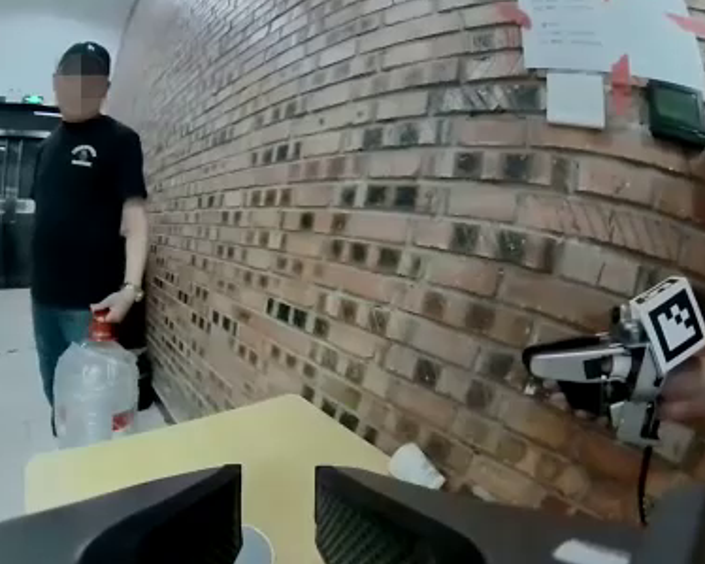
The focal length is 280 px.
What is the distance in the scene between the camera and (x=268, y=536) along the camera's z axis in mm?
277

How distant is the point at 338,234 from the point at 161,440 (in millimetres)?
557

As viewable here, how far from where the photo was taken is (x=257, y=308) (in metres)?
0.805

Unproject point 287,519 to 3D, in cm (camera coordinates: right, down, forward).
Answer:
(-7.5, 33.8, 31.5)

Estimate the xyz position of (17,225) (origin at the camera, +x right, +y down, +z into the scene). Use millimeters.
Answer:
(-4758, -1142, 2425)

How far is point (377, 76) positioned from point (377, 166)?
0.214 m

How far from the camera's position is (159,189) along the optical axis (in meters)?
1.384

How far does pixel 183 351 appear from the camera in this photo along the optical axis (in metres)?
1.130

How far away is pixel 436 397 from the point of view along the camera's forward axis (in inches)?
19.64

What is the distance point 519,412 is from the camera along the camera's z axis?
0.418 meters

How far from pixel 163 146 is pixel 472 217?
169.4 centimetres

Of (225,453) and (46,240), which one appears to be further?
(46,240)

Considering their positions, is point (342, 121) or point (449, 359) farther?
point (342, 121)

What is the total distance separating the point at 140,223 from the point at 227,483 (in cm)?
101.0

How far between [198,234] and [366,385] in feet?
2.957

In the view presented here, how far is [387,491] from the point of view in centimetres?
7.0

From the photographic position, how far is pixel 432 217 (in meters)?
0.524

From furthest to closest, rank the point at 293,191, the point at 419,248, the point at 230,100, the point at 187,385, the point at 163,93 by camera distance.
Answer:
the point at 163,93, the point at 187,385, the point at 230,100, the point at 293,191, the point at 419,248

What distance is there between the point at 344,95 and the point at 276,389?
2.548 feet

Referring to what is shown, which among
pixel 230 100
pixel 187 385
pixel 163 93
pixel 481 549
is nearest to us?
pixel 481 549

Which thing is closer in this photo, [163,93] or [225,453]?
[225,453]

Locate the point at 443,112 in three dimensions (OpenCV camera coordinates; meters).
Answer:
(0.177, -0.309, 0.510)

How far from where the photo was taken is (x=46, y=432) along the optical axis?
2.625 ft
